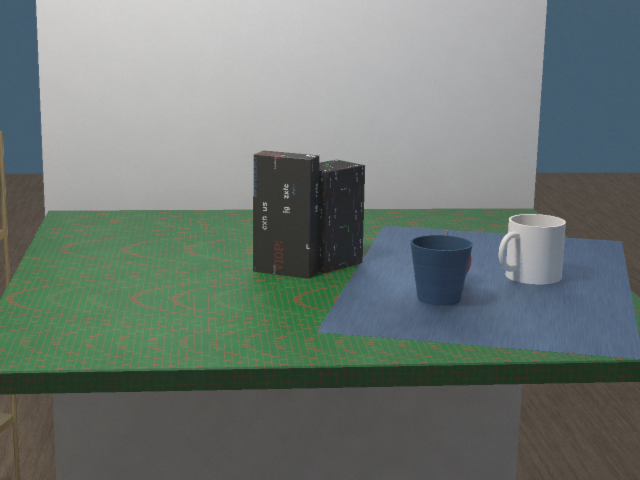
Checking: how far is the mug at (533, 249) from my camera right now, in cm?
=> 180 cm.
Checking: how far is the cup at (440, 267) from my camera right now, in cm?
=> 167 cm.
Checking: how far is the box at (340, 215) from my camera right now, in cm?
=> 185 cm.
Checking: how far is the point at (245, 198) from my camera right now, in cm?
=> 229 cm.
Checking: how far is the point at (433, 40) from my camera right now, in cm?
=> 225 cm.
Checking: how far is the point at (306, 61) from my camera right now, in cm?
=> 223 cm.
